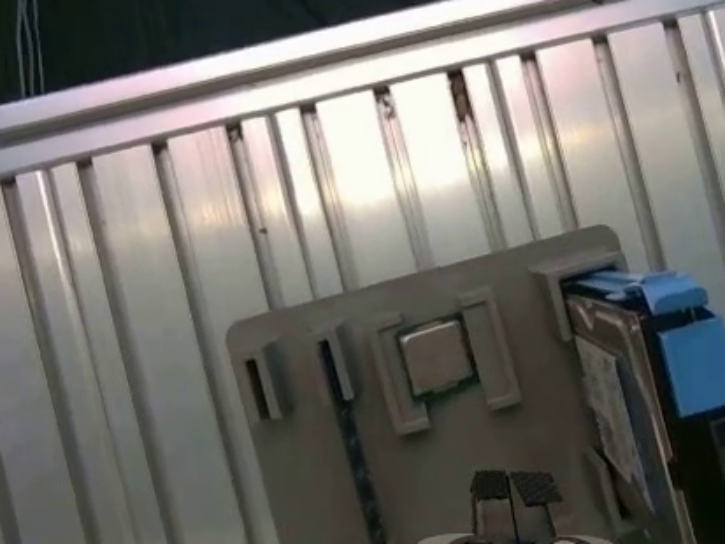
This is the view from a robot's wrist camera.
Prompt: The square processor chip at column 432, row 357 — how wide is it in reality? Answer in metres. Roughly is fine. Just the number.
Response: 0.03

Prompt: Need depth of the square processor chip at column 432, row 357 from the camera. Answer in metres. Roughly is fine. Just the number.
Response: 0.35

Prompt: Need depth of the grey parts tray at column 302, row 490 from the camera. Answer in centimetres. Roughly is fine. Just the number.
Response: 35

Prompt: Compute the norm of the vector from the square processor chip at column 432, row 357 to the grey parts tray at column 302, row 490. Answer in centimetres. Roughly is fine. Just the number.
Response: 10

